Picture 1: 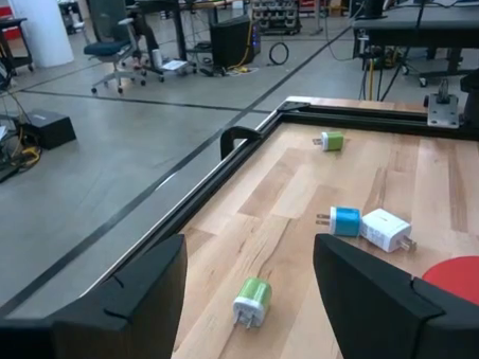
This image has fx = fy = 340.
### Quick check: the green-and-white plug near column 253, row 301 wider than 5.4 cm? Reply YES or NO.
NO

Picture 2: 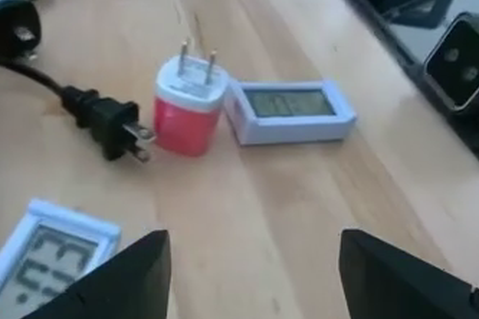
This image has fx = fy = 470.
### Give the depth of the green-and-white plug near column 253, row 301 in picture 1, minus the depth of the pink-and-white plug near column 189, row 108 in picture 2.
12 cm

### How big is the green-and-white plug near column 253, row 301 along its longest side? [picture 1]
5 cm

